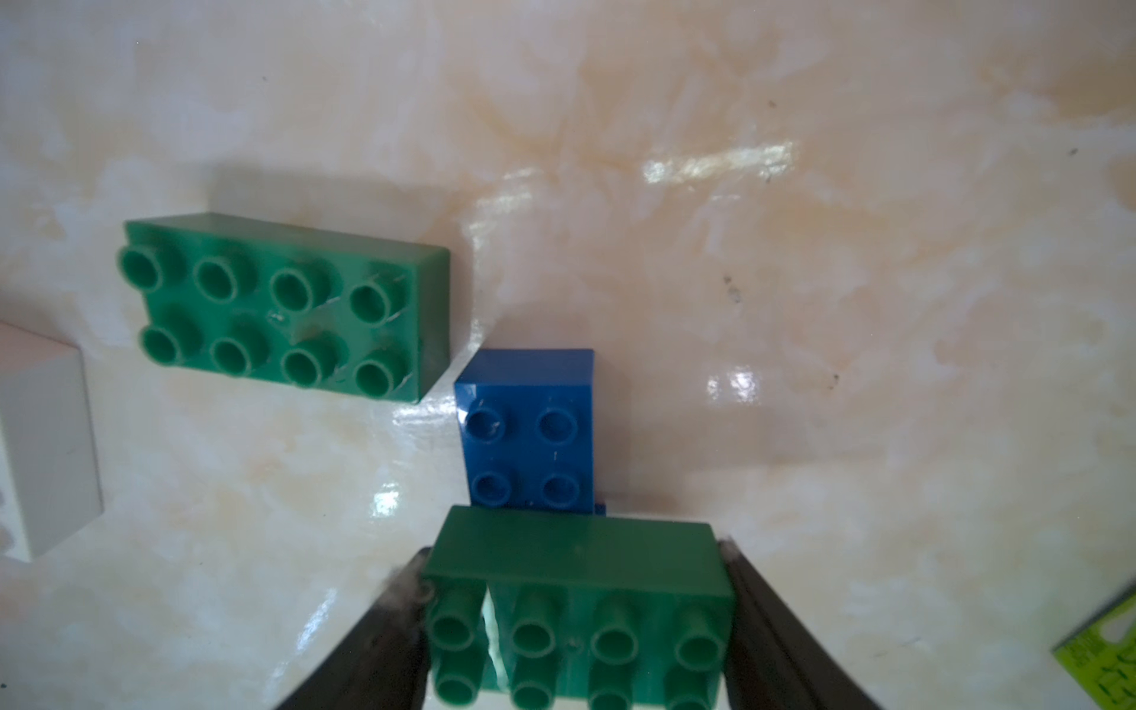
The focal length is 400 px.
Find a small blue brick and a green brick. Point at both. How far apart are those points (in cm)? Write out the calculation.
Small blue brick: at (522, 393), depth ≈ 9.1 cm
Green brick: at (605, 617), depth ≈ 7.7 cm
Gap in the image plane ≈ 4.3 cm
Depth gap = 9.1 - 7.7 = 1.4 cm
Straight-line distance = √(gap in the image plane² + depth gap²) = √(4.3² + 1.4²) = 4.5 cm
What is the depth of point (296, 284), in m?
0.084
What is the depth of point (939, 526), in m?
0.116
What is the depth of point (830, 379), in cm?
10.3
